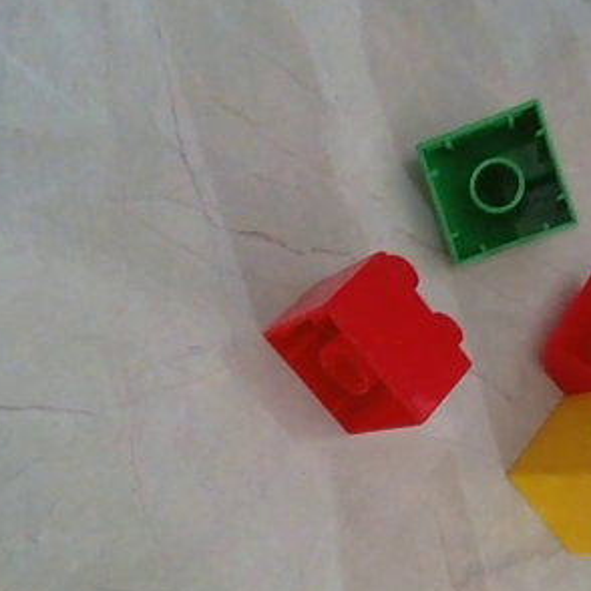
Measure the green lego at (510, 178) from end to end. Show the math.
True size ≈ 3.1 cm
Edges: (435, 203), (557, 163)
Size in pixels = √((557 - 435)² + (203 - 163)²) = 128 px
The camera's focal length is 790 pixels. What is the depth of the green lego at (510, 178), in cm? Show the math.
Depth = focal length × true size / size in pixels = 790 × 3.1 / 128 = 19.1 cm
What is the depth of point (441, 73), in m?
0.212
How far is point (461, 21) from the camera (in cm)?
21.8
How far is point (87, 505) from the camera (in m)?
0.153
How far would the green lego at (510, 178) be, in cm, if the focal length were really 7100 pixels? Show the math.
Depth = focal length × true size / size in pixels = 7100 × 3.1 / 128 = 172.0 cm
